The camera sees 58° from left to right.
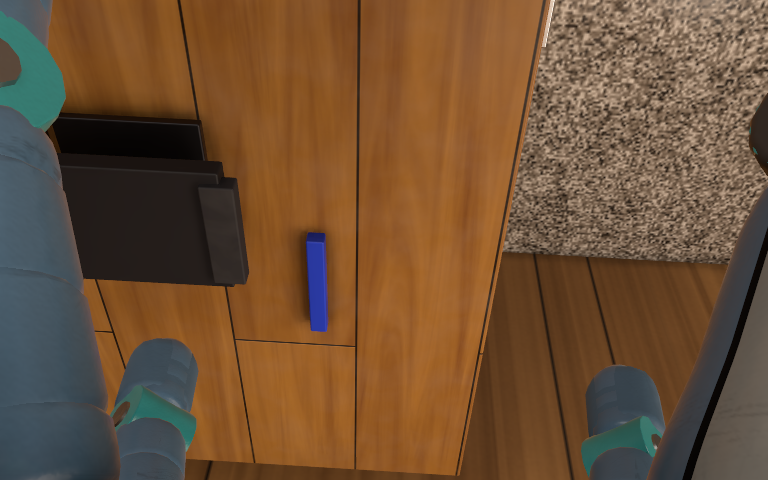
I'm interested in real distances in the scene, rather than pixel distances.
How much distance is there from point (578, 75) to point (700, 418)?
155.3 cm

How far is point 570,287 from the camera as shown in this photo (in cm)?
175.0

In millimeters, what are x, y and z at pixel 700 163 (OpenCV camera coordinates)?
(743, -180, 1636)

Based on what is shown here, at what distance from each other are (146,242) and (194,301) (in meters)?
0.155

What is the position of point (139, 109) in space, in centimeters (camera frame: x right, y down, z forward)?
(-21.2, -11.3, 60.5)

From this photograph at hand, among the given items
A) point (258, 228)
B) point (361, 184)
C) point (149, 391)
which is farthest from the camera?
point (258, 228)

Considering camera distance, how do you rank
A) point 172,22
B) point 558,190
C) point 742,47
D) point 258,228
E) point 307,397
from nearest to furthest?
point 172,22 < point 258,228 < point 307,397 < point 742,47 < point 558,190

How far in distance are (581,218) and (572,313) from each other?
0.815 ft

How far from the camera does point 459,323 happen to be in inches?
30.02

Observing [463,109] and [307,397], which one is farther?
[307,397]

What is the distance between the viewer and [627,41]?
57.09 inches

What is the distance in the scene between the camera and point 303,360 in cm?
81.7

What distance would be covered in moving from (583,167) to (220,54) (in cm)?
125.0

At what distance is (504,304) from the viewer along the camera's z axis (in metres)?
1.698

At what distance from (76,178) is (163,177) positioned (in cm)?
7.4

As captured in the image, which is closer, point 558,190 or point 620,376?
point 620,376

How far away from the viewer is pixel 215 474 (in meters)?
1.332

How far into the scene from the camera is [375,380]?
835 mm

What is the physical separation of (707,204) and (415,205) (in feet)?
4.275

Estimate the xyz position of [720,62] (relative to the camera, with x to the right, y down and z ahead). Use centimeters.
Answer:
(71.0, -37.5, 147.0)

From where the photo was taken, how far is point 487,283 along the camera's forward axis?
721mm

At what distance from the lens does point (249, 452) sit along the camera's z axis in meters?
0.952

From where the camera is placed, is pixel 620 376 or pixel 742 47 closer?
pixel 620 376
